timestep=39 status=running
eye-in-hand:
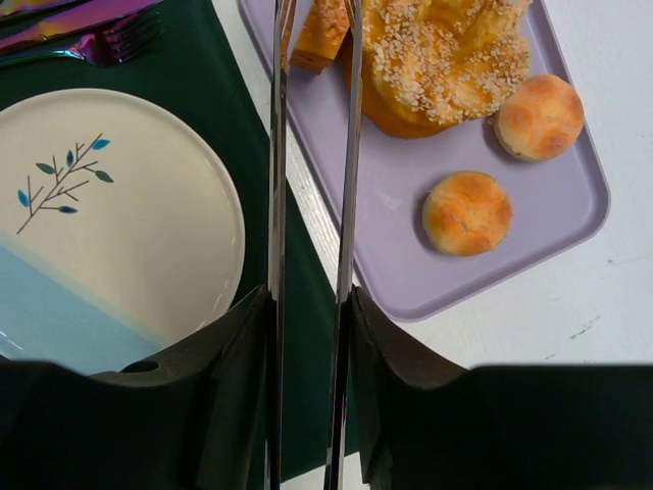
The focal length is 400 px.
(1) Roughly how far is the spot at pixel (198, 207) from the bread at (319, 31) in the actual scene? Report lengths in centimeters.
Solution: Roughly 14.6 cm
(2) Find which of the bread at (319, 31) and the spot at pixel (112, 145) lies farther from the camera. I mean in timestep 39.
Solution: The spot at pixel (112, 145)
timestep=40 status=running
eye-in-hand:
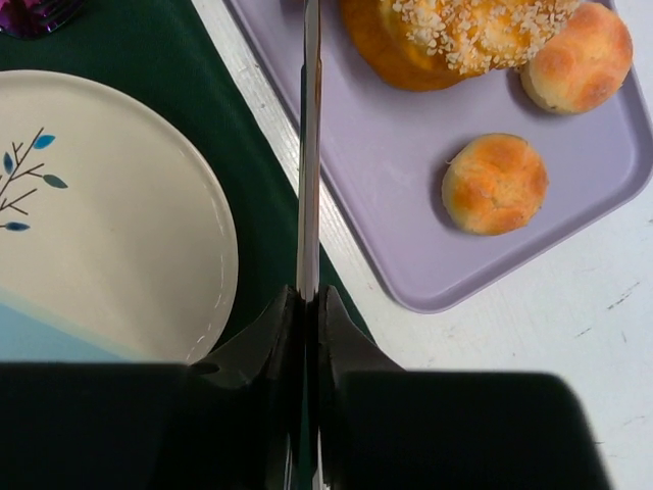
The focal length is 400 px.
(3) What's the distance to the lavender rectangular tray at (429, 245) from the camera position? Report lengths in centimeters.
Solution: Roughly 28.5 cm
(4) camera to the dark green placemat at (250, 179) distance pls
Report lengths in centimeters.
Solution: Roughly 25.0 cm
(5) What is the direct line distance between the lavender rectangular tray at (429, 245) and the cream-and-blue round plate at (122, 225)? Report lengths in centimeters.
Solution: Roughly 20.2 cm
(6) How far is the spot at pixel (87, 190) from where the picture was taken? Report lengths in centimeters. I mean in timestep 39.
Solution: Roughly 28.5 cm
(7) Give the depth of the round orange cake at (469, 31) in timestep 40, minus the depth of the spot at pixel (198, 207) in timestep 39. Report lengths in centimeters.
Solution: -11.2 cm
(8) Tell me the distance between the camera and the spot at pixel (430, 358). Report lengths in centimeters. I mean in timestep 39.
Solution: Roughly 8.3 cm
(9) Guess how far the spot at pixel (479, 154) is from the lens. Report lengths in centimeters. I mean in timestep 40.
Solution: Roughly 24.6 cm
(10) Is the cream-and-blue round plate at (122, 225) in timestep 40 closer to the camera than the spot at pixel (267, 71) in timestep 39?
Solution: Yes
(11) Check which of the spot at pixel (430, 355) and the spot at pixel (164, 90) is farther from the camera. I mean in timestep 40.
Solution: The spot at pixel (430, 355)
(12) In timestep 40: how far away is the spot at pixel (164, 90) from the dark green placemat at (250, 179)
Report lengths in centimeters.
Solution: Roughly 7.1 cm
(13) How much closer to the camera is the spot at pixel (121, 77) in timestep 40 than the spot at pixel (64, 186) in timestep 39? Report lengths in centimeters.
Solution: 5.2 cm
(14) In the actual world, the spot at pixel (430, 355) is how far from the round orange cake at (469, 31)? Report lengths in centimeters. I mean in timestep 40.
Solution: Roughly 21.9 cm
